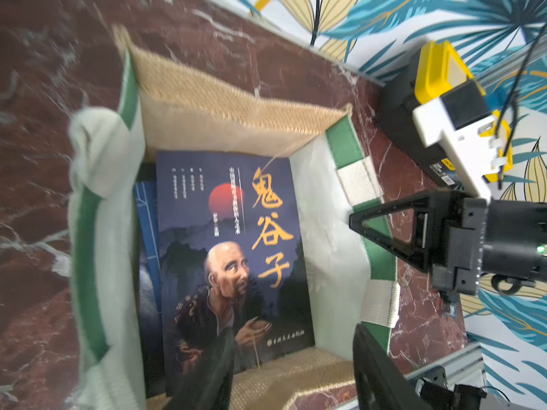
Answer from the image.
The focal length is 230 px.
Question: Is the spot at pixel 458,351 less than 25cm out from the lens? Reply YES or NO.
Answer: NO.

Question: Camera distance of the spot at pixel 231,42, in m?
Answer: 0.452m.

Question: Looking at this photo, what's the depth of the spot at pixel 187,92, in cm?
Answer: 16.6cm.

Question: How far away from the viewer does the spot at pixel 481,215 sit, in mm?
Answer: 141mm.

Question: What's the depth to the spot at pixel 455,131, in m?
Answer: 0.170m.

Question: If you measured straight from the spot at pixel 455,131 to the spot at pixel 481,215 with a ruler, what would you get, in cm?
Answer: 6.8cm.

